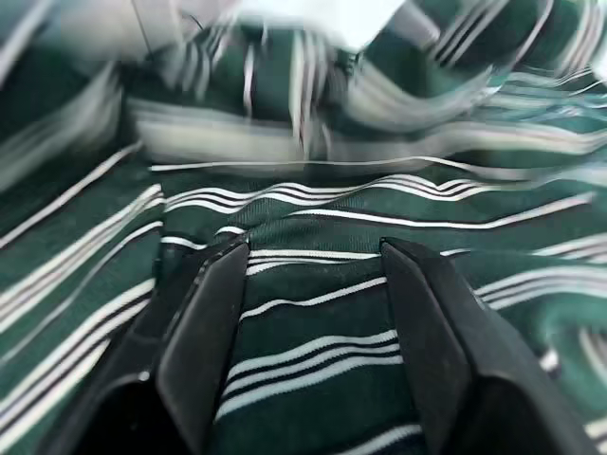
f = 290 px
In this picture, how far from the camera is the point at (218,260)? That's 7.6 cm.
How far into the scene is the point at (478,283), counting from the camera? Approximately 8.8 cm.
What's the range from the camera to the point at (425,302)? It's 6.5 cm away.
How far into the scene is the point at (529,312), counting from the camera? The camera is 7.5 cm from the point at (529,312).
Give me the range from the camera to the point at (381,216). 11.2 cm or so.
